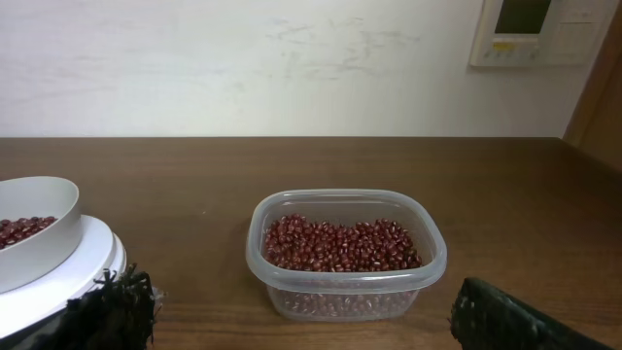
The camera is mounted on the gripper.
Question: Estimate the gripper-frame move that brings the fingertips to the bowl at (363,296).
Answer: 4.3 cm right, 12.0 cm down, 11.5 cm forward

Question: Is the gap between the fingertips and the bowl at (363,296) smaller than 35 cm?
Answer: Yep

